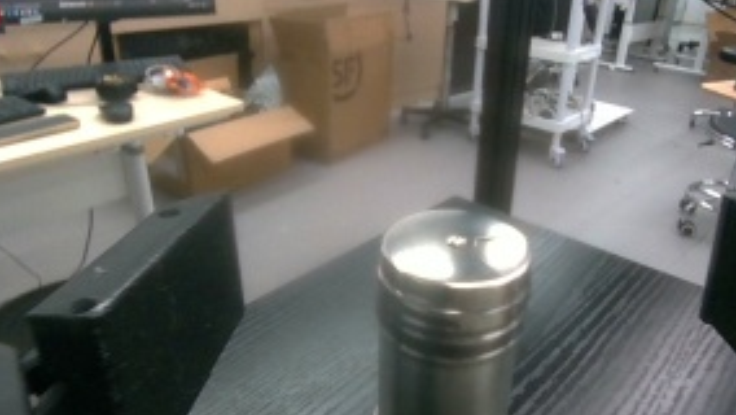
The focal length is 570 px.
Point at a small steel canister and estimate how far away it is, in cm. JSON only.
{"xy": [454, 252], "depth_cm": 14.6}
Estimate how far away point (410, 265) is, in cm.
13.9
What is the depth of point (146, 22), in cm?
219.3
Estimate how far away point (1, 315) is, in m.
0.913
